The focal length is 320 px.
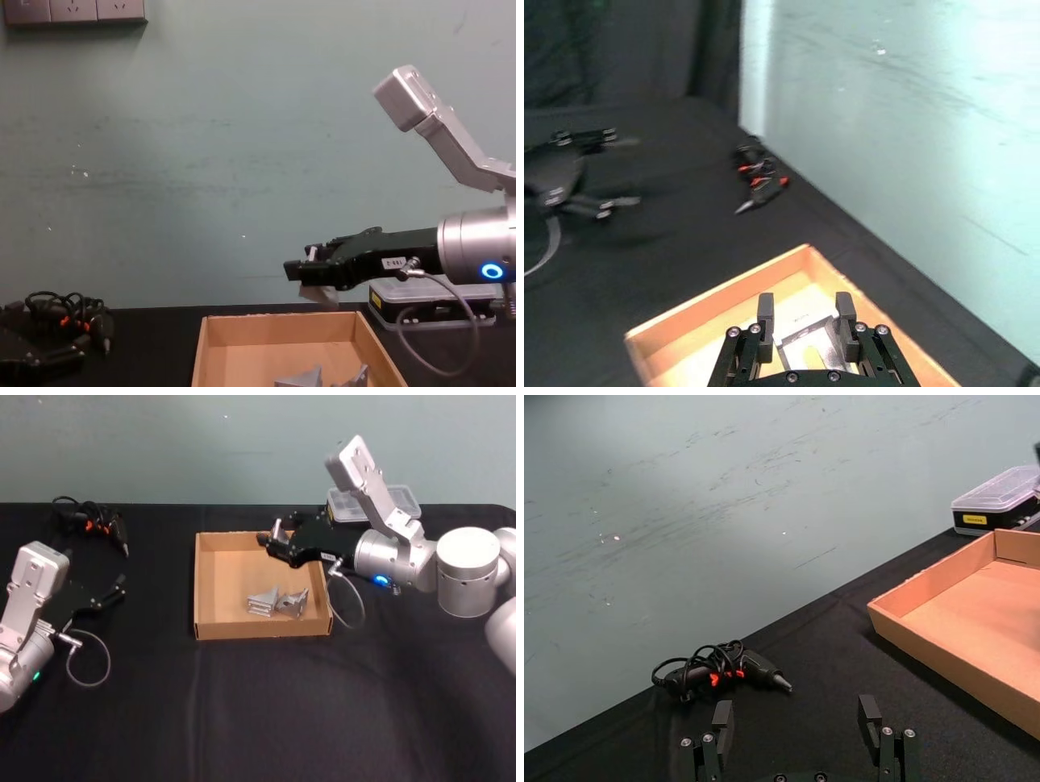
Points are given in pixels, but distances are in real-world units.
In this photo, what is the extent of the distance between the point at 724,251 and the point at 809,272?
109 millimetres

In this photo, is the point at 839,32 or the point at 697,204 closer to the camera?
the point at 697,204

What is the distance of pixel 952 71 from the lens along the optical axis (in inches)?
22.77

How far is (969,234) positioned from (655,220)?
0.583m

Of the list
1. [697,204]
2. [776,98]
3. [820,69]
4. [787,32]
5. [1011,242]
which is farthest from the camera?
[776,98]

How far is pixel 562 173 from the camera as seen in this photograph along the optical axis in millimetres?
294

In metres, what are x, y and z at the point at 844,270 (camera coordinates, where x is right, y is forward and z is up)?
(0.080, 0.403, -0.097)

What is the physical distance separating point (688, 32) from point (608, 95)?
244 mm

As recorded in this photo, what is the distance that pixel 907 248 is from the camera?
29.98 inches

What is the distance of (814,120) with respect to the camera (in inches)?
35.97

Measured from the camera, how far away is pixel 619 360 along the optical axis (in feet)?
0.904

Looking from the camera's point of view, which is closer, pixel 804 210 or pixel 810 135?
pixel 804 210

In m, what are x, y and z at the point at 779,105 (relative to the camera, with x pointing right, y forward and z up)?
(-0.004, 1.031, 0.286)

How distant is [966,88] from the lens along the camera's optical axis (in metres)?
0.566

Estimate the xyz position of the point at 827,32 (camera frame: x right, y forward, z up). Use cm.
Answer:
(11.6, 79.5, 40.9)

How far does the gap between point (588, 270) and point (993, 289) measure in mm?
691

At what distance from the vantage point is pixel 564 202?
283mm

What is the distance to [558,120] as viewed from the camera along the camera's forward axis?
1.969ft

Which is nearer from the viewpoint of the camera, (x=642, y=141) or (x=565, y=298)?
(x=565, y=298)

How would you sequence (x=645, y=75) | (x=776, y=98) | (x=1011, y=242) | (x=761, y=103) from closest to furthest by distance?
(x=1011, y=242)
(x=645, y=75)
(x=776, y=98)
(x=761, y=103)

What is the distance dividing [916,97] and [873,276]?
42.2 cm

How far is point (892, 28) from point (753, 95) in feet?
1.743

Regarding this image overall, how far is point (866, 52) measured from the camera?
2.346 ft
